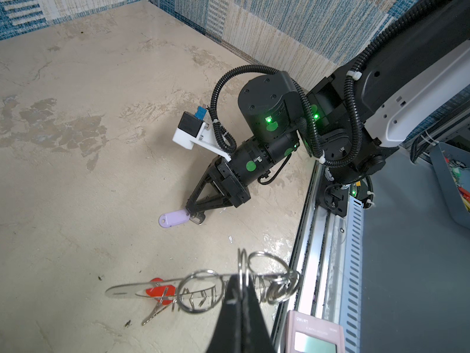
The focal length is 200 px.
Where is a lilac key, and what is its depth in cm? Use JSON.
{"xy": [172, 218], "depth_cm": 32.1}
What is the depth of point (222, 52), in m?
0.62
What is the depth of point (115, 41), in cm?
50.5
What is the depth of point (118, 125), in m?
0.38
